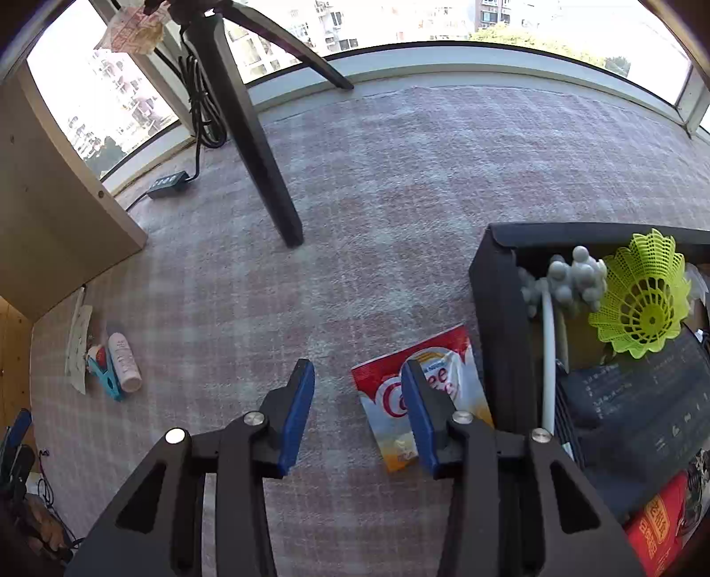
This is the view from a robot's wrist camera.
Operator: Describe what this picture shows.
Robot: Two black gripper fingers with blue tips reach over a cloth-covered surface near a window, with a coffee packet between them and a black box of assorted items on the right.
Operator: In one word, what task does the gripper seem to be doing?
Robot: Grasping
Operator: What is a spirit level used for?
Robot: A spirit level is used to check whether a surface is perfectly horizontal or vertical.
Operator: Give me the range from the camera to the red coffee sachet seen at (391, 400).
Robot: 12.3 cm.
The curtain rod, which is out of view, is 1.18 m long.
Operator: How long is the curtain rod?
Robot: 1.18 m
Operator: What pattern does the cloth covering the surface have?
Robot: The cloth has a faint plaid pattern of crossing light and dark bands.
